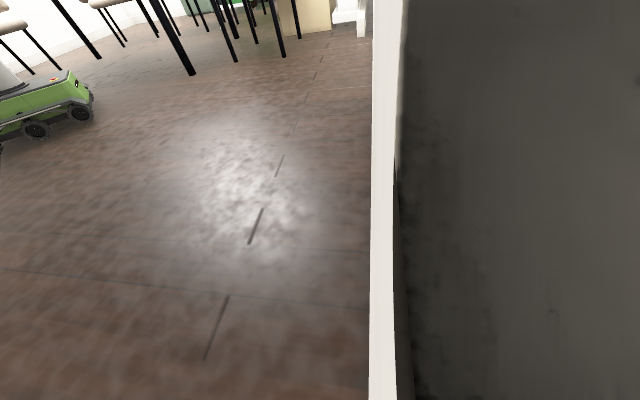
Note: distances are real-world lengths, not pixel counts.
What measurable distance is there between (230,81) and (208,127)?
1.955ft

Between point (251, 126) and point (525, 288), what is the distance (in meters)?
1.173

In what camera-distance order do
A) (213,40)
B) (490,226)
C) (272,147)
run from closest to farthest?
1. (490,226)
2. (272,147)
3. (213,40)

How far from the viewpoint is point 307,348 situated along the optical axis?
47.8 cm

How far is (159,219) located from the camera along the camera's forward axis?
0.798 m

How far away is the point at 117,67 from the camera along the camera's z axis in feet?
7.773

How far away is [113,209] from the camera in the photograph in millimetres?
872

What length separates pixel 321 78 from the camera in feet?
4.549

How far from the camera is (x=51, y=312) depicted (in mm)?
624

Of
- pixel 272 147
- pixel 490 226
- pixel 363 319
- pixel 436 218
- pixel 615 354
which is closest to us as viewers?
pixel 615 354

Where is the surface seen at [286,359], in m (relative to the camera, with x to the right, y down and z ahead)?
(-0.068, 0.324, 0.471)

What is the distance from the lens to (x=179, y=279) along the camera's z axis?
0.631 metres

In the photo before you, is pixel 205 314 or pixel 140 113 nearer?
pixel 205 314

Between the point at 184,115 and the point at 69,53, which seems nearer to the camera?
the point at 184,115

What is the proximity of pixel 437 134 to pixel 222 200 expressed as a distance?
72.0 centimetres

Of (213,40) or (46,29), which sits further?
(46,29)

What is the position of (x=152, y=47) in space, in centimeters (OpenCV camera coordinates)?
(-200.3, -182.4, 277.0)

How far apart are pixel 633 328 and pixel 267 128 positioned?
1143mm

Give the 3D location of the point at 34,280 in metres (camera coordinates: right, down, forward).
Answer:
(-0.870, 0.245, 0.706)

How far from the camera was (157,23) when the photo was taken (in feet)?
13.461

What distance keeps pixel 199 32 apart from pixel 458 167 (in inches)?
150.25

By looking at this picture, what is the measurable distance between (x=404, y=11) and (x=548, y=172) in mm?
714

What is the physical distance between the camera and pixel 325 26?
80.31 inches
